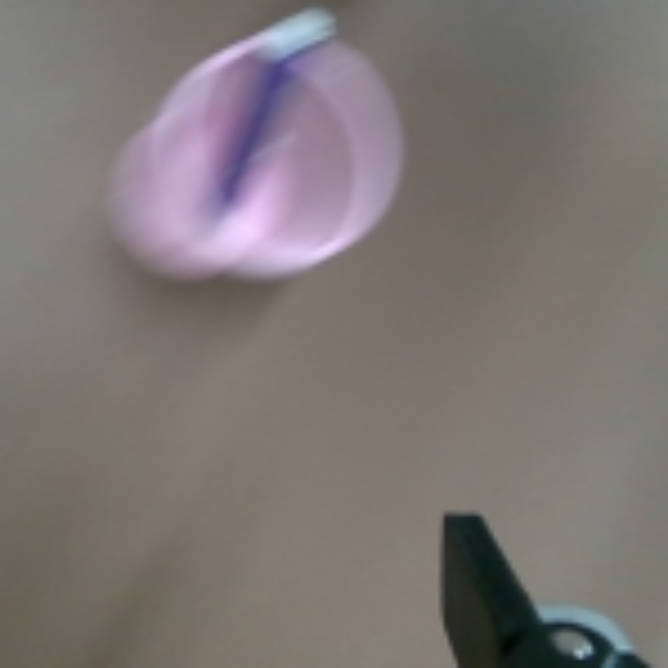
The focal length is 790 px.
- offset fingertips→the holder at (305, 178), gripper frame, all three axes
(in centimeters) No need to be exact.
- right: 3 centimeters; up: 7 centimeters; forward: 25 centimeters
